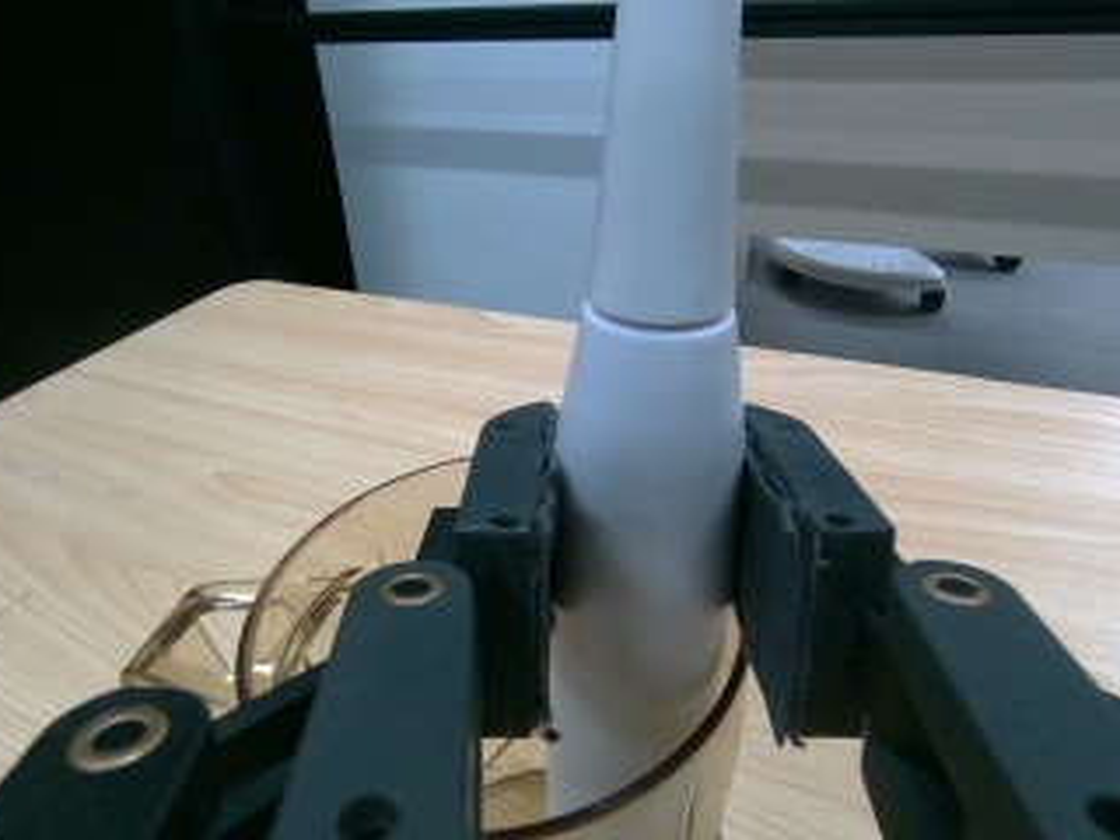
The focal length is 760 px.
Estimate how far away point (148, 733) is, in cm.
5.6
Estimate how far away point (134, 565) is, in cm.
27.8
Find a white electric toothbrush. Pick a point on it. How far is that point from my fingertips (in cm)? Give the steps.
Where the fingertips would meet: pixel (636, 464), depth ~ 11.2 cm
White electric toothbrush: pixel (652, 404), depth ~ 8.4 cm
Ahead = object depth - fingertip depth = 8.4 - 11.2 = -2.8 cm
Right of the fingertips ~ 0.0 cm
Down from the fingertips ~ -0.8 cm
Straight-line distance = sqrt(ahead**2 + right**2 + down**2) = sqrt((-2.8)**2 + 0.0**2 + (-0.8)**2) = 2.9 cm
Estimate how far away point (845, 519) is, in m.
0.075
